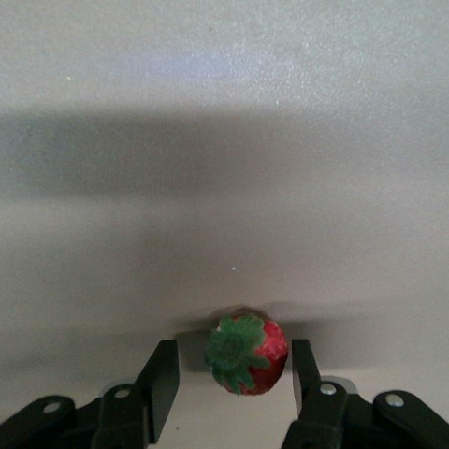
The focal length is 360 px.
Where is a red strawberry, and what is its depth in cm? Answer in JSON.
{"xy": [247, 348], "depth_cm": 13.0}
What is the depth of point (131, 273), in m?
0.145
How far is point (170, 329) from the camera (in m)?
0.154
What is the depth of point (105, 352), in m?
0.156
